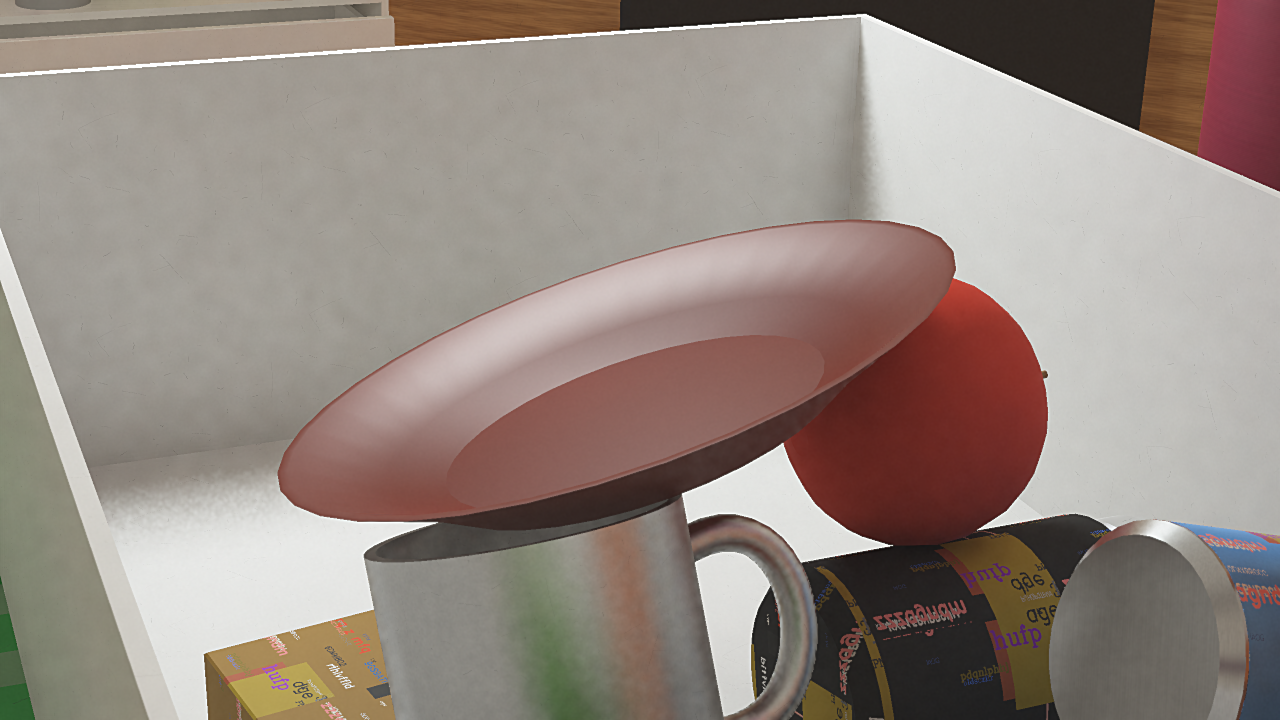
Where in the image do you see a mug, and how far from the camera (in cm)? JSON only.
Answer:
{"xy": [577, 619], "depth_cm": 45.7}

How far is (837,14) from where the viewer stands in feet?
8.034

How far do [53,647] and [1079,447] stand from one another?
16.03 inches

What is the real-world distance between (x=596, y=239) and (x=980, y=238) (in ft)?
0.558

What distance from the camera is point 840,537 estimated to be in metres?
0.777

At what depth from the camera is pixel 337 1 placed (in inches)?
86.99

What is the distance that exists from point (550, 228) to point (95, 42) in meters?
1.334

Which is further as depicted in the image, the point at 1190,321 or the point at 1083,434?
the point at 1083,434

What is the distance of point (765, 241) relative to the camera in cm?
60.6

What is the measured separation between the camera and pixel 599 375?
0.590 m

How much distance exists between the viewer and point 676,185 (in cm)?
88.0

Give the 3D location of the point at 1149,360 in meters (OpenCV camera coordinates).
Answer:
(0.186, 0.000, 0.719)

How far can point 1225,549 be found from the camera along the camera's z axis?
0.460 metres

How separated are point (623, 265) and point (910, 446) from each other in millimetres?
120

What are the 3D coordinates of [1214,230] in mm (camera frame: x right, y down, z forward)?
(197, -44, 676)

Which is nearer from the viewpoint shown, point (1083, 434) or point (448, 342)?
point (448, 342)

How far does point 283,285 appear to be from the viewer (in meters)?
0.824

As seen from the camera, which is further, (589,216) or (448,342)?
(589,216)
